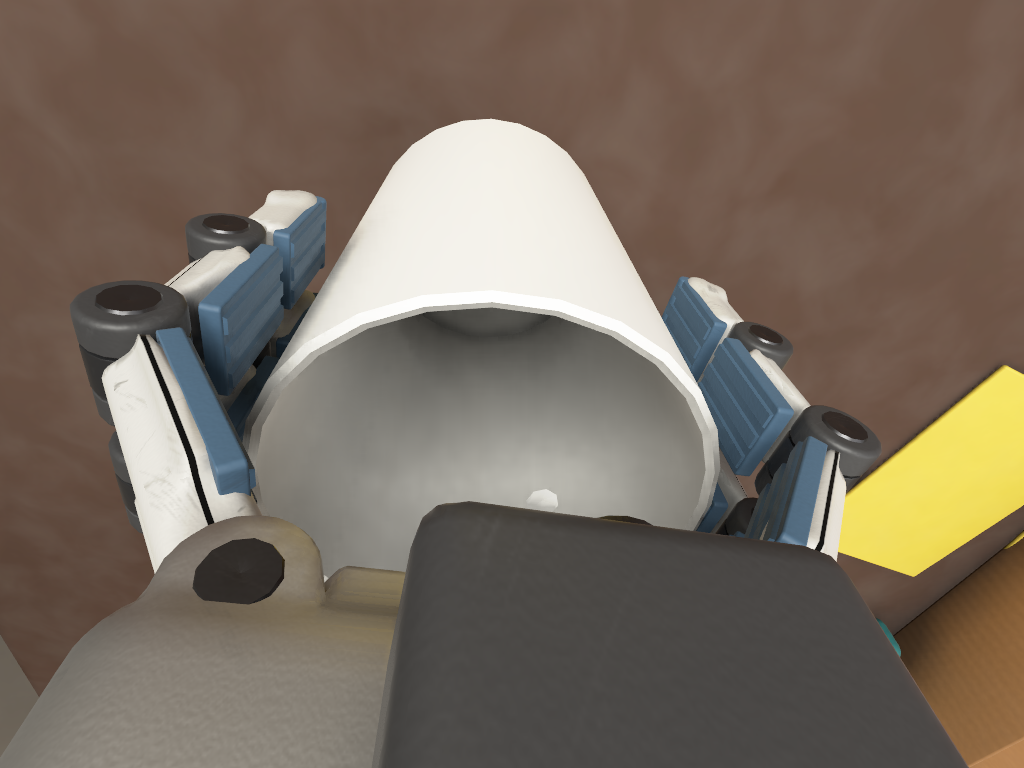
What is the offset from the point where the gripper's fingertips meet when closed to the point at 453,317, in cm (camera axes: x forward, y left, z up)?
(10.2, 2.3, 1.6)

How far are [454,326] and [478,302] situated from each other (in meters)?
0.173

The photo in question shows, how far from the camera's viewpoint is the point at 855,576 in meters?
0.503

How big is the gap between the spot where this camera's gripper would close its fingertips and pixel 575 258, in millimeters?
49

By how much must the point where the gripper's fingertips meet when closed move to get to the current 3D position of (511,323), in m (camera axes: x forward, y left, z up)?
(0.105, -0.005, 0.014)

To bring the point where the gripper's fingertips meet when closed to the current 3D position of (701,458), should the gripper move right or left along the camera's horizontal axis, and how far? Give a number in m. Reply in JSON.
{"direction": "right", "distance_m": 0.045}

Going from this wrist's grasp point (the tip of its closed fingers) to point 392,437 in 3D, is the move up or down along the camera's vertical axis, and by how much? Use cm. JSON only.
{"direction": "down", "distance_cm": 3.4}

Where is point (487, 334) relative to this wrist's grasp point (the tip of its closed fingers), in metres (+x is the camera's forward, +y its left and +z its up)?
(0.108, 0.007, 0.009)

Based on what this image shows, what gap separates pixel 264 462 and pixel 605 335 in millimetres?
129

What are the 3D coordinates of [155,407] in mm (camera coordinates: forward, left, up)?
(68, 47, -3)

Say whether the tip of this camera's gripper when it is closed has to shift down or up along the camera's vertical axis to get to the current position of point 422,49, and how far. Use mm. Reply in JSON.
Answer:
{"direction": "up", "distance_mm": 138}

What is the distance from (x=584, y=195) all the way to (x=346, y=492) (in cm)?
11.3

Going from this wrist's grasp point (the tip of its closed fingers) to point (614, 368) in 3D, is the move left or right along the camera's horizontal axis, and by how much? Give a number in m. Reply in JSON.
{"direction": "right", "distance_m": 0.040}

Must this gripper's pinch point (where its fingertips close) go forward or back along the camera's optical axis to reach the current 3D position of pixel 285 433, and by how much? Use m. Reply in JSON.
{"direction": "back", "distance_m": 0.028}

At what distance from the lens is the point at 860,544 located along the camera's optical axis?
0.465 metres

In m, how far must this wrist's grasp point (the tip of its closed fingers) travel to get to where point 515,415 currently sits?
0.065

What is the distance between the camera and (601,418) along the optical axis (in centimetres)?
17.7

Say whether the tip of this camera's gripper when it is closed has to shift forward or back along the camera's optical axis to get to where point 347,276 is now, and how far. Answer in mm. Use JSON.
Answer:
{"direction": "back", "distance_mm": 43}

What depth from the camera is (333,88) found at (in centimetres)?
24.8

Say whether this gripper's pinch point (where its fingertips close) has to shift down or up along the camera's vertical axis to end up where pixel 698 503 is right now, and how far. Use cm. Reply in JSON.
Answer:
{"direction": "down", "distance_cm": 4.2}
